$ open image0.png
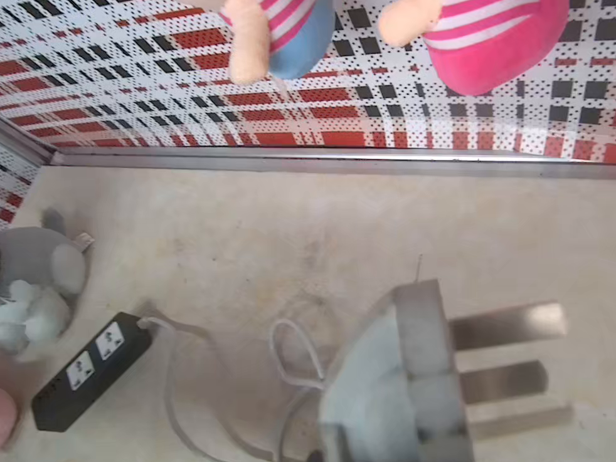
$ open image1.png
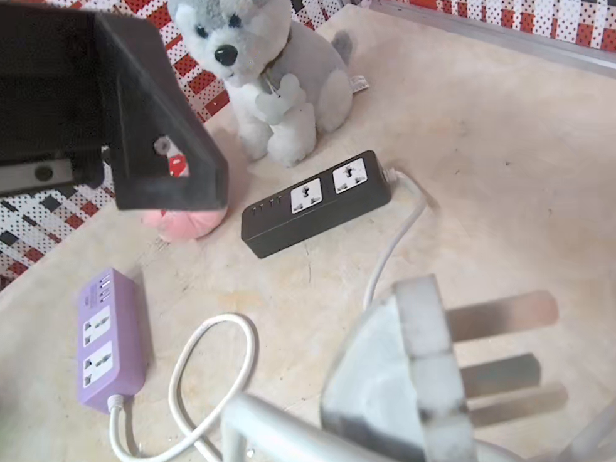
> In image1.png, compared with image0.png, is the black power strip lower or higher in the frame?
higher
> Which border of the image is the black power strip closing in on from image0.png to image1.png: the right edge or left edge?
right edge
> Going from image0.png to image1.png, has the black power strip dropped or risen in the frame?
risen
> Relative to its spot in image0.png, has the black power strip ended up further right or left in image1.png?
right
